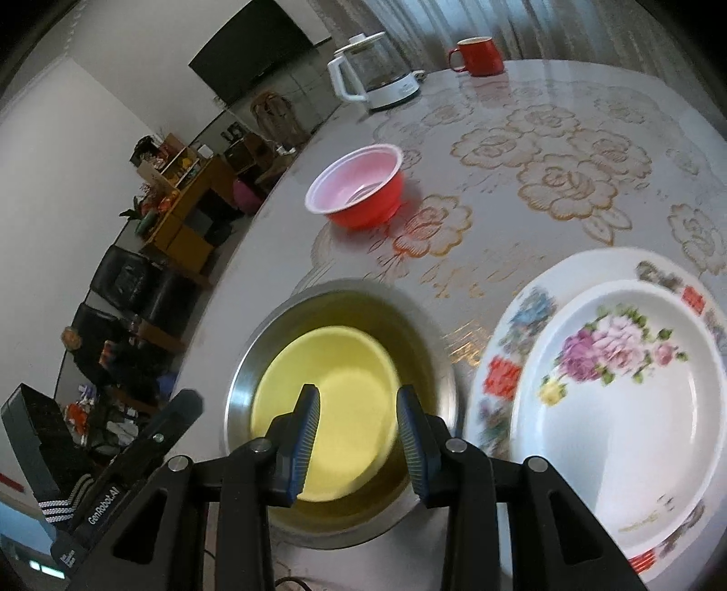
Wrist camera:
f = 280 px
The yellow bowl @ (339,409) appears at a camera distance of 19.8 centimetres.
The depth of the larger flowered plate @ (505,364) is 12.7 centimetres.
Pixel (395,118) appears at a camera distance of 41.7 centimetres.
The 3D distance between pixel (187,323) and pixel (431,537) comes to 272.3 centimetres.
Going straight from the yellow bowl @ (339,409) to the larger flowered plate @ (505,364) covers 12.3 centimetres.
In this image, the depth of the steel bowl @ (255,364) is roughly 20.9 centimetres.
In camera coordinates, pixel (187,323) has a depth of 228.2 centimetres.
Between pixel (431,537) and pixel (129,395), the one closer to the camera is pixel (431,537).
